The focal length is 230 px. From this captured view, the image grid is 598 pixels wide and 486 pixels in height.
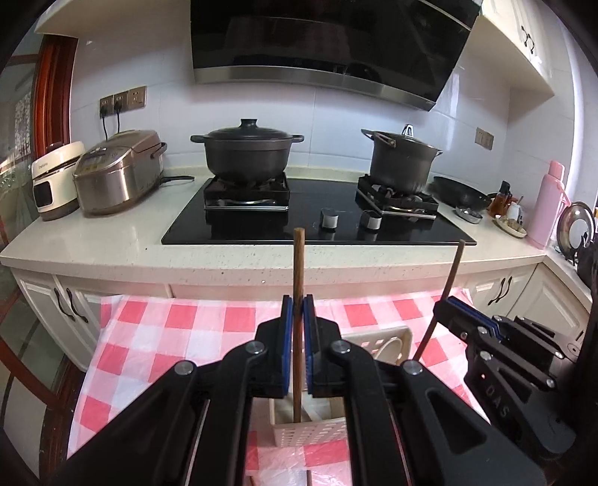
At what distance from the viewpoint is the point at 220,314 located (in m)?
0.391

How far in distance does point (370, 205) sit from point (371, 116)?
0.436m

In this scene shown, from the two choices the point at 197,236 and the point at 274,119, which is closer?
the point at 197,236

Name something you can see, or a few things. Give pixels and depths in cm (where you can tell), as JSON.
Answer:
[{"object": "slim brown wooden chopstick", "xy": [298, 262]}, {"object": "cream perforated plastic basket", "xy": [310, 430], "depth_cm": 13.9}]

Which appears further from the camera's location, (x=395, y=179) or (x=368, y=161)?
(x=368, y=161)

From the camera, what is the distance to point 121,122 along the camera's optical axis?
643mm

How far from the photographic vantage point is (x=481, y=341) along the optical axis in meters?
0.091

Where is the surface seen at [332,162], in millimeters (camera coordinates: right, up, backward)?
(141, 337, -890)

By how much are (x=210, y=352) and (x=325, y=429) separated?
9.42 inches

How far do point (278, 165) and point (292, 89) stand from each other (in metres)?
0.414

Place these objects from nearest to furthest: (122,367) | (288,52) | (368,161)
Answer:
(122,367), (288,52), (368,161)

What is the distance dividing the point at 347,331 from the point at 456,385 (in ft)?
0.759

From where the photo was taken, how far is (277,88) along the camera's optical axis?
706 millimetres

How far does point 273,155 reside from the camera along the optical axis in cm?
51.7

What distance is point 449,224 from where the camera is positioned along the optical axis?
609 mm

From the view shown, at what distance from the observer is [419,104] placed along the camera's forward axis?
0.693 m

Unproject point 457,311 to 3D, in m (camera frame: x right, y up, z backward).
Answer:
(0.113, -0.046, -0.130)

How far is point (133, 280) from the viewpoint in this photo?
0.350 meters
